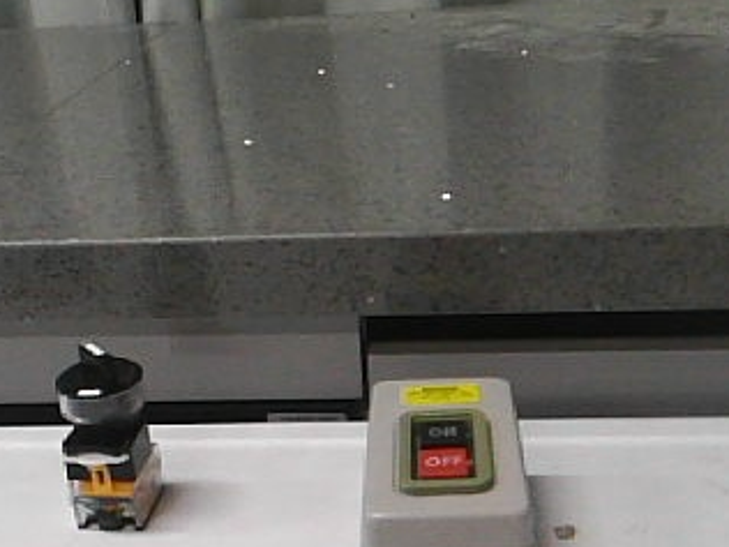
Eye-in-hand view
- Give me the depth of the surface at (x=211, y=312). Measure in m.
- About 0.509 metres.
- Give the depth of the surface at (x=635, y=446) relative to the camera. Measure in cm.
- About 49.9 centimetres.
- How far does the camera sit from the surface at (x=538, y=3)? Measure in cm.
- About 111.3 centimetres.
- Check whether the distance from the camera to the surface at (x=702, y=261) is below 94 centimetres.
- Yes.
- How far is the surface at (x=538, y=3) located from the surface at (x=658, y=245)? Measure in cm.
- About 67.7 centimetres.
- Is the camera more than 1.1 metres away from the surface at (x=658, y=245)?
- No.
